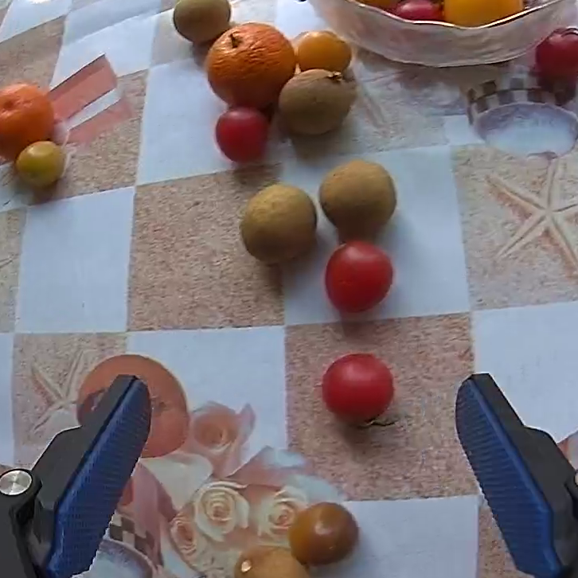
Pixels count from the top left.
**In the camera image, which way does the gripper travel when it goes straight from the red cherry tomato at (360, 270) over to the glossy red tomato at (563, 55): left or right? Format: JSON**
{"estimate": "right"}

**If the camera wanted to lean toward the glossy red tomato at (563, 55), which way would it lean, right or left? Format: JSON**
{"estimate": "right"}

